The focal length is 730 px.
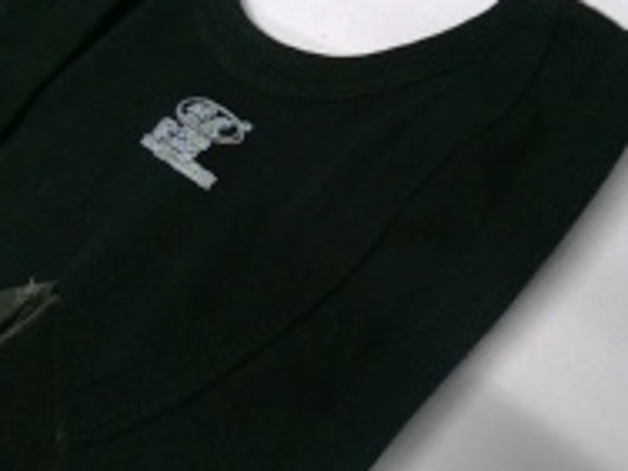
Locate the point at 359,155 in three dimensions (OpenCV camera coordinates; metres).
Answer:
(0.012, -0.021, 0.187)

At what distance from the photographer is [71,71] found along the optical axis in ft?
0.766

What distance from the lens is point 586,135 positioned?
17.2cm

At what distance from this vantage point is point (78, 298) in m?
0.191

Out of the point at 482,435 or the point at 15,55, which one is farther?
the point at 15,55

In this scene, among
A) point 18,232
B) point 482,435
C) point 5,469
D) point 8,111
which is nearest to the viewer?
point 5,469

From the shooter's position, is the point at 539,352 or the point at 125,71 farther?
the point at 125,71

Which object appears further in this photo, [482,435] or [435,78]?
[435,78]

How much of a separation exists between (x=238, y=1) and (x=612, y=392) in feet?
0.519

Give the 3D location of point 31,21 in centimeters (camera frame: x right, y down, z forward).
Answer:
(-9.5, -7.2, 25.0)

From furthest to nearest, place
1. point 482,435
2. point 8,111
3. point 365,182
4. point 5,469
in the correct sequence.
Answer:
point 8,111 > point 365,182 > point 482,435 > point 5,469

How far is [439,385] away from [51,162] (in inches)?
5.23

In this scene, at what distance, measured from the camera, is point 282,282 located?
0.176m

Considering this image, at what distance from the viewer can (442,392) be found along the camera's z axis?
0.156 metres

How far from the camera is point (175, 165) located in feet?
0.664

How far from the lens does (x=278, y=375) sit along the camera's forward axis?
165 millimetres

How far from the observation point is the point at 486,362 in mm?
157

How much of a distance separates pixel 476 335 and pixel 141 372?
7.9 cm

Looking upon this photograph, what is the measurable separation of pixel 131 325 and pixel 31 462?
102 millimetres

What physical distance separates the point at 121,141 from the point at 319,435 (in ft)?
0.353

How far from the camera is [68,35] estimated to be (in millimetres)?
242

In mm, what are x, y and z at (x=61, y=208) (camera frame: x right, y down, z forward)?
(-71, -7, 207)

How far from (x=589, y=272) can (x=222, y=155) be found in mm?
100
